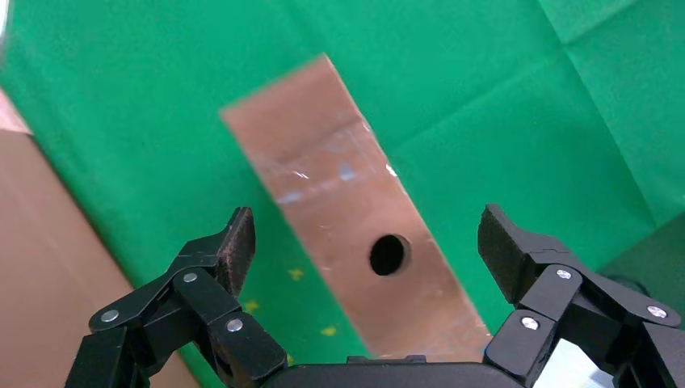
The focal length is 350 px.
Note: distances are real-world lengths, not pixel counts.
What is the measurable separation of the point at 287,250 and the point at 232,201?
0.262 feet

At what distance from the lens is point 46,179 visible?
0.328 metres

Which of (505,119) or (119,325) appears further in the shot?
(505,119)

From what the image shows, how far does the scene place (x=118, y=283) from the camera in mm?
345

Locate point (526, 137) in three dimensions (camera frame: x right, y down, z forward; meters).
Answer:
(0.222, -0.074, 0.424)

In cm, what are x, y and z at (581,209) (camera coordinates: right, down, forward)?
(30.4, 1.5, 44.6)

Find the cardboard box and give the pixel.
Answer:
[324,161]

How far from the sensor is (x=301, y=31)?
36.9 cm

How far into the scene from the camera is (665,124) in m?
0.452

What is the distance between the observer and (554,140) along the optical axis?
0.431 metres

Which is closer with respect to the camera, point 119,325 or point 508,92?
point 119,325

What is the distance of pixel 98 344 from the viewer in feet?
0.271

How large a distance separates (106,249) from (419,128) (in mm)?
357

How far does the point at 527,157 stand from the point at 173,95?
1.338 feet

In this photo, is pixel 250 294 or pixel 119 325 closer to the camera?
pixel 119 325

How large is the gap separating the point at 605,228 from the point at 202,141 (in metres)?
0.507

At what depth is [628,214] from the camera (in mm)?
459

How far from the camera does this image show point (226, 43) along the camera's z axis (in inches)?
14.09
